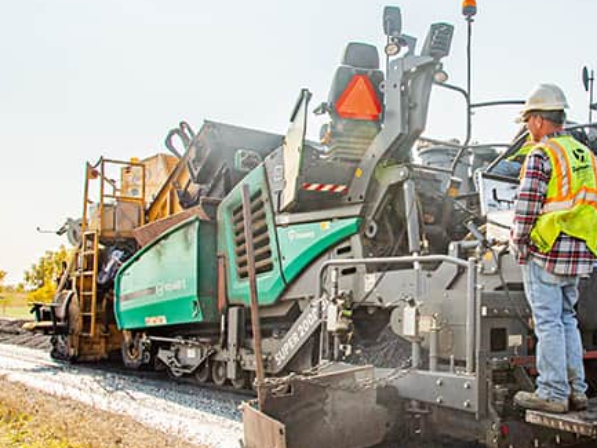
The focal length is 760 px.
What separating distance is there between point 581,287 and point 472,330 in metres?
1.02

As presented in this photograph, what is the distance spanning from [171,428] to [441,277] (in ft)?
9.09

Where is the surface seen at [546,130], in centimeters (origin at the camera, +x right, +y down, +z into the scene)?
(159, -60, 465)

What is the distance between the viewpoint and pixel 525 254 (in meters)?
4.37

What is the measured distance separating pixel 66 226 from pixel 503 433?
1059 centimetres

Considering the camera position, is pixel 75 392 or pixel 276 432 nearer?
pixel 276 432

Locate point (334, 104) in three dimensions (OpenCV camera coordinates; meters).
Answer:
(0.33, -1.05, 6.57)

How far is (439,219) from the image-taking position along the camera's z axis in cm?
650

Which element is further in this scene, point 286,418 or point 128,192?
point 128,192

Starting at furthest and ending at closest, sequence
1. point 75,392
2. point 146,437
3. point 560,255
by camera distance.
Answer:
point 75,392
point 146,437
point 560,255

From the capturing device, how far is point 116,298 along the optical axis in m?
11.5

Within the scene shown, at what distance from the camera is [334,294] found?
6.17 metres

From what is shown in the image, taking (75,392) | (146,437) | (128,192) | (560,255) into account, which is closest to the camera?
(560,255)

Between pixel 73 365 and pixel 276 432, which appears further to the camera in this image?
pixel 73 365

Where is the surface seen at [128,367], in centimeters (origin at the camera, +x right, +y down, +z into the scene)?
(-243, 211, 1175)

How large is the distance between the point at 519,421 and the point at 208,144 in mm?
5623

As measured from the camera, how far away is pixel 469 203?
21.8 feet

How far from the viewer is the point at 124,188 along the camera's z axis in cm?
1223

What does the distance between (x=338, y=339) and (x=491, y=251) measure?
1.83 metres

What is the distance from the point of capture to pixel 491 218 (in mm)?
5504

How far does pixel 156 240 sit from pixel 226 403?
2.75 m

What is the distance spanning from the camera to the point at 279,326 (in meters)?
7.87

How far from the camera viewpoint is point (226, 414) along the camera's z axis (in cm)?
734
